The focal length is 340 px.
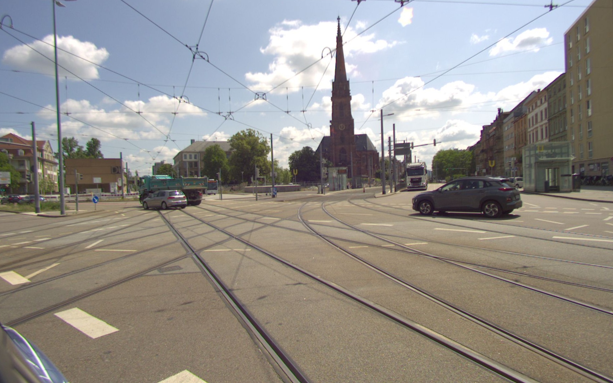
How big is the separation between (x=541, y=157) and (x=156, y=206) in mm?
32461

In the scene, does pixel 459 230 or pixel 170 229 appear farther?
pixel 170 229

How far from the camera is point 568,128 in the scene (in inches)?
2055

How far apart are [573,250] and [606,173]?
153 ft

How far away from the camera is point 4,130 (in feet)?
76.0

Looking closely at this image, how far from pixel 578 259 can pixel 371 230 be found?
19.8ft

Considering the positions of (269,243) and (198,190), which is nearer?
(269,243)

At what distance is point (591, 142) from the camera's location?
147ft

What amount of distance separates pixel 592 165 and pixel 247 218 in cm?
4884

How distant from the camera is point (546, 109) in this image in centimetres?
6197

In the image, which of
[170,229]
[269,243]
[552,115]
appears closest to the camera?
[269,243]

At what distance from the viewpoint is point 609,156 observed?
40.6 meters

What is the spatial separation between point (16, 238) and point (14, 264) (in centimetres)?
715

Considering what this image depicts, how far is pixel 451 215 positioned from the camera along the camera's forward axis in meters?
13.9

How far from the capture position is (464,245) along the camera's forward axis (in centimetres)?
806

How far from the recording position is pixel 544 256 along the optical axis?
6652 millimetres

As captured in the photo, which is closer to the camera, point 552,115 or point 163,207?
point 163,207

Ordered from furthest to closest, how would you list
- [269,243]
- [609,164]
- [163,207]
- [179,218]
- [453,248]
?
[609,164] → [163,207] → [179,218] → [269,243] → [453,248]

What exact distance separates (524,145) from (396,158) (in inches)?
2000

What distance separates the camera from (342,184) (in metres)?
63.0

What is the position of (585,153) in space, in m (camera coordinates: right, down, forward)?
(38.31, -5.06, 46.89)

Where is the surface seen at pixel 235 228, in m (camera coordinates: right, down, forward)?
(-2.89, 1.46, 13.91)

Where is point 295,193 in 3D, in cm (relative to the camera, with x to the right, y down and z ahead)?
(-229, 47, 6971)
